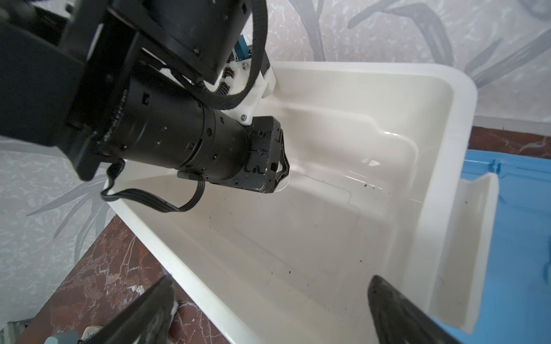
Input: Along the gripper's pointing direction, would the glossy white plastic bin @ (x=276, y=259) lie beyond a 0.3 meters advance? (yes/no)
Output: No
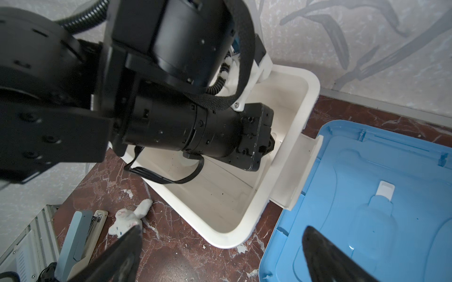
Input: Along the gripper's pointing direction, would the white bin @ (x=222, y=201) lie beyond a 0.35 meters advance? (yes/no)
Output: No
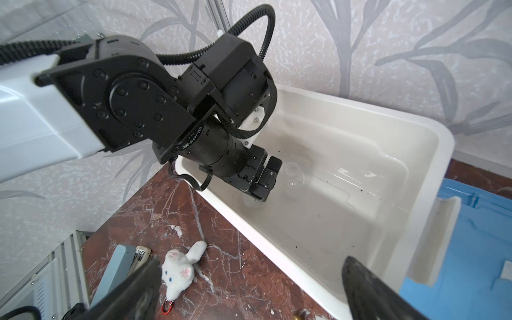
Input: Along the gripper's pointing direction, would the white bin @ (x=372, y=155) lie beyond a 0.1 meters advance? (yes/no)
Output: Yes
